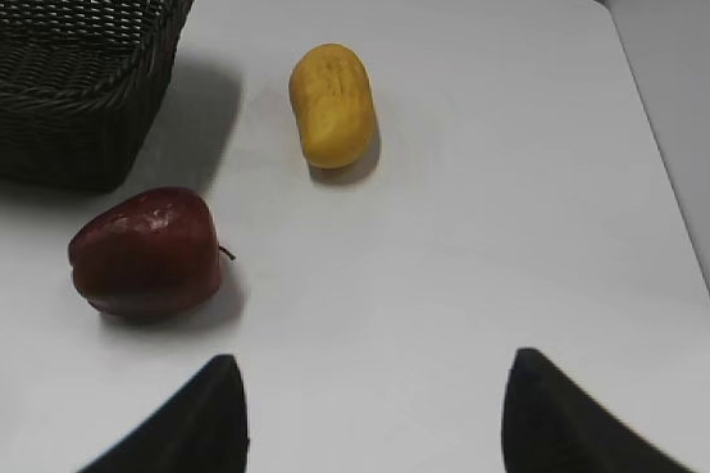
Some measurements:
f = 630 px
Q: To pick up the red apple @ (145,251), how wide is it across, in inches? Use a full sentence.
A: The red apple @ (145,251) is approximately 3.1 in in width.
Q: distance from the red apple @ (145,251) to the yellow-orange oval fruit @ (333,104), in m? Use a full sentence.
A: As the crow flies, the red apple @ (145,251) to the yellow-orange oval fruit @ (333,104) is 0.183 m.
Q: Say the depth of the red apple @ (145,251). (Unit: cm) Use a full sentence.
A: In this image, the depth of the red apple @ (145,251) is roughly 33.8 cm.
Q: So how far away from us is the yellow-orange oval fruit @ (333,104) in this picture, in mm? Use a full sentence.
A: Measured from the camera, the yellow-orange oval fruit @ (333,104) is 453 mm away.
